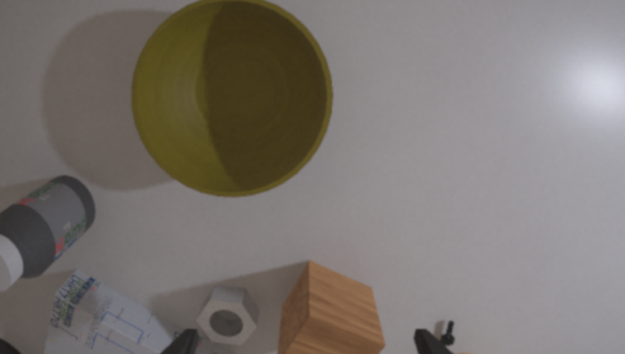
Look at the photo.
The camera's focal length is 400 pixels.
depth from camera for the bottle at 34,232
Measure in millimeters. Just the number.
192
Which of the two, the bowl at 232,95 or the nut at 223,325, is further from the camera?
nut
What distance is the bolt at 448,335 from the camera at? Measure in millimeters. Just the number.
288
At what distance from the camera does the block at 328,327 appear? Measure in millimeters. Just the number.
216
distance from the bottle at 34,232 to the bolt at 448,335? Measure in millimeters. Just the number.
300
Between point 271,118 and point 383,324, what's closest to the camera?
point 271,118
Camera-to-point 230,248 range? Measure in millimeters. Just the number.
271
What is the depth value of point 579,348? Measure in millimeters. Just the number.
310
